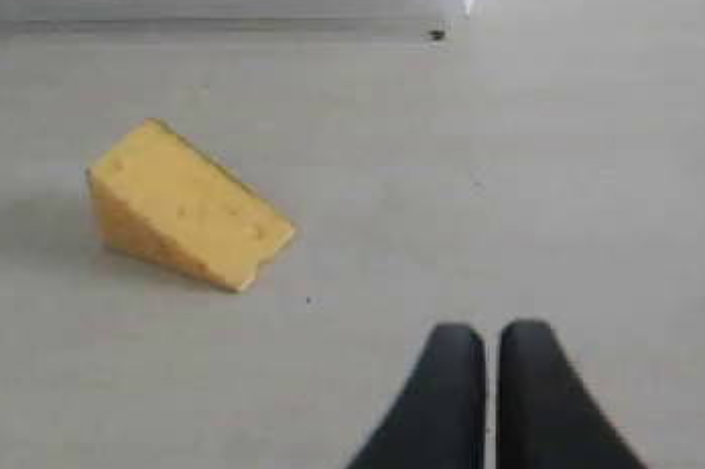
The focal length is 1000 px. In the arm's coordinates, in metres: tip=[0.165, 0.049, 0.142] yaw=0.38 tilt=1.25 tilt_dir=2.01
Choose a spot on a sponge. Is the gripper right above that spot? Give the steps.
Sponge: pixel (187, 208)
Spot straight below the gripper: below the image
Gap right in the image ≈ -0.133 m
Gap up in the image ≈ 0.189 m
Image right, in the arm's axes = (cos(yaw), sin(yaw)) = (cos(0.38), sin(0.38)) = (0.929, 0.371)
Image up, in the arm's axes = (-sin(yaw), cos(yaw)) = (-0.371, 0.929)
Move = gap right × image right + gap up × image up = -0.133 × (0.929, 0.371) + 0.189 × (-0.371, 0.929) = (-0.194, 0.126) m
Target = tip + move = (0.165, 0.049) + (-0.194, 0.126) = (-0.029, 0.175) m
Length of the move = √((-0.194)² + 0.126²) = 0.231 m
Lined up (within 0.02 m)? 0.231 ≥ 0.02, so no
